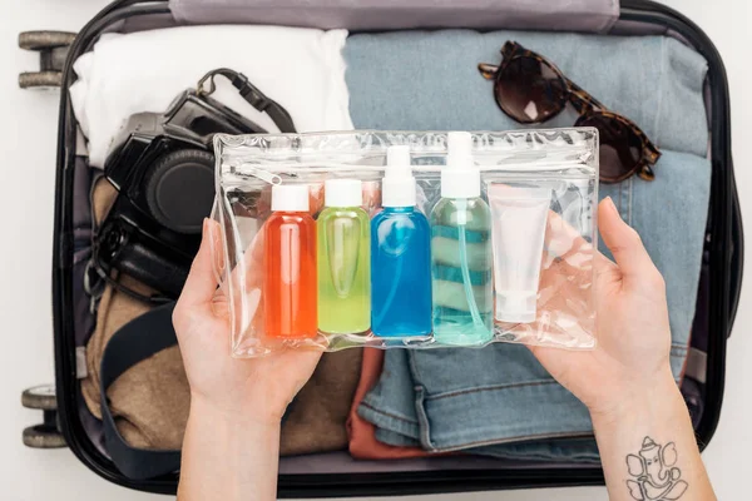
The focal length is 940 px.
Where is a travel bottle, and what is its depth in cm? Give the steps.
Pixel: (461, 251)
Endpoints: (459, 133), (464, 343)
Size in pixels = √((464 − 459)² + (343 − 133)²) = 210 px
Real size ≈ 12.2 cm
Distance from the camera = focal length × real size ÷ size in pixels = 940 × 12.2 ÷ 210 = 54.6 cm
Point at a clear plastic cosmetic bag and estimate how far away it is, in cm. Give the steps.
Pixel: (405, 237)
Endpoints: (213, 241), (593, 237)
Size in pixels = √((593 − 213)² + (241 − 237)²) = 380 px
Real size ≈ 22.4 cm
Distance from the camera = focal length × real size ÷ size in pixels = 940 × 22.4 ÷ 380 = 55.4 cm
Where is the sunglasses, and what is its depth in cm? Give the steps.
Pixel: (553, 94)
Endpoints: (481, 63), (654, 174)
Size in pixels = √((654 − 481)² + (174 − 63)²) = 206 px
Real size ≈ 14.6 cm
Distance from the camera = focal length × real size ÷ size in pixels = 940 × 14.6 ÷ 206 = 66.6 cm
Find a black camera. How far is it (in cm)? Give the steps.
Pixel: (169, 184)
Endpoints: (107, 277), (229, 72)
Size in pixels = √((229 − 107)² + (277 − 72)²) = 239 px
Real size ≈ 16.4 cm
Distance from the camera = focal length × real size ÷ size in pixels = 940 × 16.4 ÷ 239 = 64.5 cm
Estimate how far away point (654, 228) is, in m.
0.67
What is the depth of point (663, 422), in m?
0.60
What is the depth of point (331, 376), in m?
0.68
